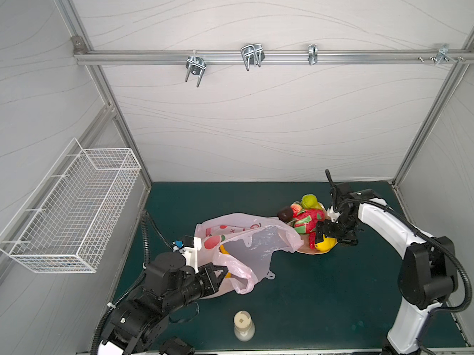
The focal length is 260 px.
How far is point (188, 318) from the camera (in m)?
0.557
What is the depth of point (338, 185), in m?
0.782
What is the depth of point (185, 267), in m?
0.501
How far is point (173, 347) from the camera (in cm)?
66.4
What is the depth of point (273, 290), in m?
0.908
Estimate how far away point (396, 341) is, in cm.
64.6
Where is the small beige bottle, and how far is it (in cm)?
(244, 329), 73.7 cm
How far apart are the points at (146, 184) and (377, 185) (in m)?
1.112
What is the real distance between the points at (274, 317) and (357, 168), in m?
0.765
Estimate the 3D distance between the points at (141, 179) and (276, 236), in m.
0.709
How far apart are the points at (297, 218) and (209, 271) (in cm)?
51.4
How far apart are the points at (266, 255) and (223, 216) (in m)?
0.215
